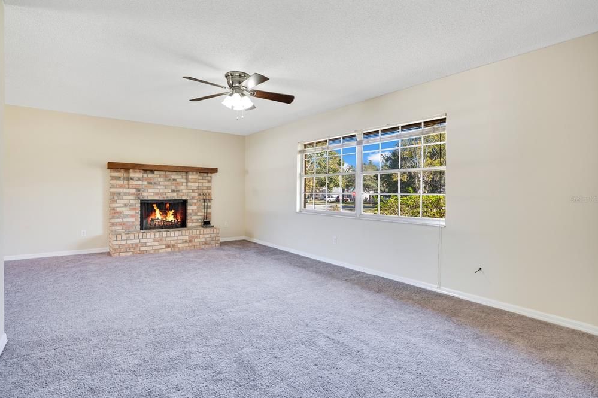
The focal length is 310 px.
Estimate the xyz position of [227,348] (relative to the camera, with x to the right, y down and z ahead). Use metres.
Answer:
(-0.54, 1.14, 2.36)

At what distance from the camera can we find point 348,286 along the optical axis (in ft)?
12.9

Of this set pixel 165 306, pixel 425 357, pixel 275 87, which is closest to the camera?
pixel 425 357

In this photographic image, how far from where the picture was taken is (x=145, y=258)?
5.44 meters

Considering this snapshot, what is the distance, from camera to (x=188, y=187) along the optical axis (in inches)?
269

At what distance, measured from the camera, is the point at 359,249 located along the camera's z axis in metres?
4.77

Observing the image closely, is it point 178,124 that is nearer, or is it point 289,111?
point 289,111

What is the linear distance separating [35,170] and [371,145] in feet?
18.7

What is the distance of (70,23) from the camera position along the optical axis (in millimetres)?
2600

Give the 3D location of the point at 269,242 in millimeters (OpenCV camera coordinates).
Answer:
(-640, 953, 6766)

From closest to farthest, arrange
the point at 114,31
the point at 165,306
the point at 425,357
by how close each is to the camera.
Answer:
1. the point at 425,357
2. the point at 114,31
3. the point at 165,306

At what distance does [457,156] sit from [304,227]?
299cm

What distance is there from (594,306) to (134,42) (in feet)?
15.6

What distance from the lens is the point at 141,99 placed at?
15.4 ft

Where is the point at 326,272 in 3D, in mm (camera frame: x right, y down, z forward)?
(413, 1097, 4661)

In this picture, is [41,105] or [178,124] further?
[178,124]

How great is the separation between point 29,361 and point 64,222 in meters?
4.26

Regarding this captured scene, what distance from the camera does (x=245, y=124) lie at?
6.46 m

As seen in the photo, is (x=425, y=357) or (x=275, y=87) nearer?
(x=425, y=357)

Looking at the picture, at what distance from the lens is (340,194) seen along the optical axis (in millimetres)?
5308

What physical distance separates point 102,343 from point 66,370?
0.36 m

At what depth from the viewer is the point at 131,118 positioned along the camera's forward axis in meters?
6.02

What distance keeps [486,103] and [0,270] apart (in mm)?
4628
